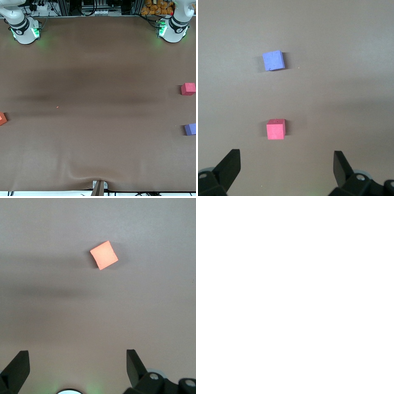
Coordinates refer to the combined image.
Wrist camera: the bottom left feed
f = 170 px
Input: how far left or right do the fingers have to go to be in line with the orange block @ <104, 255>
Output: right: 2.4 in
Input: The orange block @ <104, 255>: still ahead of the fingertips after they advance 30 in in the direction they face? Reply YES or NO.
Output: NO
